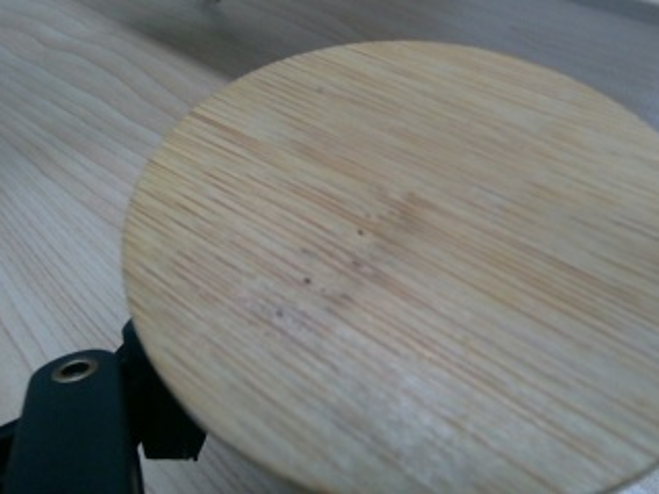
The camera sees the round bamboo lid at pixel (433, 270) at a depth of 0.07 m.
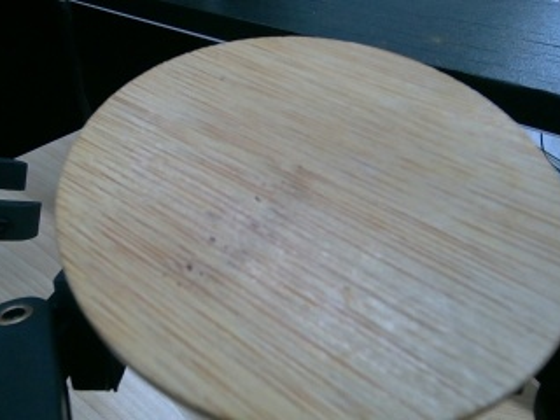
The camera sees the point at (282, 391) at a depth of 0.05 m.
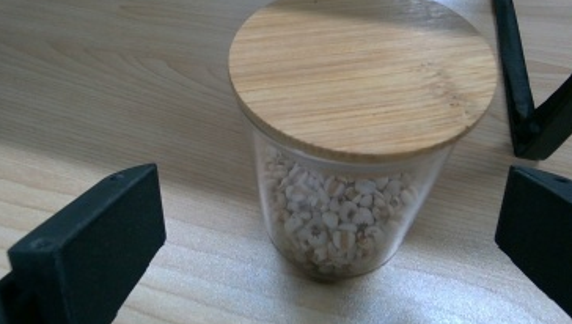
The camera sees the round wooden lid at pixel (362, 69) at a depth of 0.10 m.
